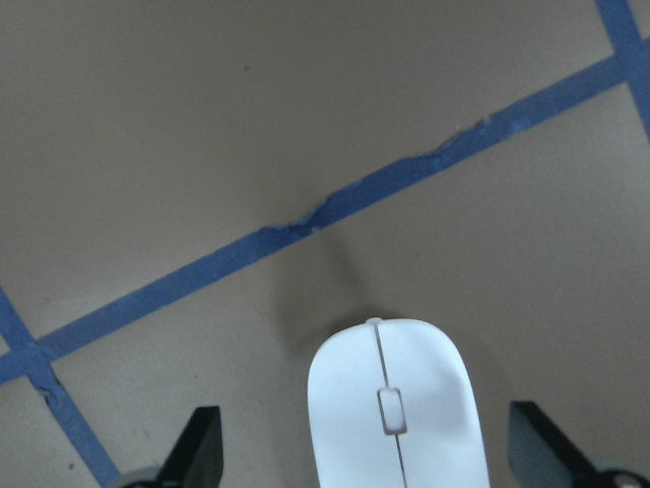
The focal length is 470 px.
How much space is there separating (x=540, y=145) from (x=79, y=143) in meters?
0.159

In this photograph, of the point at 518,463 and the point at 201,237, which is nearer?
the point at 518,463

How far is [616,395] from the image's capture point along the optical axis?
17.9 cm

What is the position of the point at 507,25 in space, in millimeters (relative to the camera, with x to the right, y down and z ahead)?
(59, -72, 156)

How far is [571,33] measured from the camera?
156 mm

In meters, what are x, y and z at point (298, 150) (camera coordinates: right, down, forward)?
(-0.011, -0.031, 0.163)

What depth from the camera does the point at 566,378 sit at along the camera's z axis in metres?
0.178

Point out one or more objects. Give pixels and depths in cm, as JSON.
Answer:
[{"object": "mouse", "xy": [397, 416], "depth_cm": 15.6}]

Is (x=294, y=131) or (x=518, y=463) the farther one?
(x=294, y=131)

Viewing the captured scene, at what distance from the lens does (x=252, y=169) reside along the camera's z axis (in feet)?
0.536

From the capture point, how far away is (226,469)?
0.183m

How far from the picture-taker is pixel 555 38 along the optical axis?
0.157 meters

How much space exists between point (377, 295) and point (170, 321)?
7.7cm

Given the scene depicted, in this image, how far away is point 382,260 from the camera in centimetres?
16.9

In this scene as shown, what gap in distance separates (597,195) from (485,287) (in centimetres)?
5.0

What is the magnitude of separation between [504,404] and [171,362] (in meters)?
0.127

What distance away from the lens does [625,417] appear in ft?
0.592
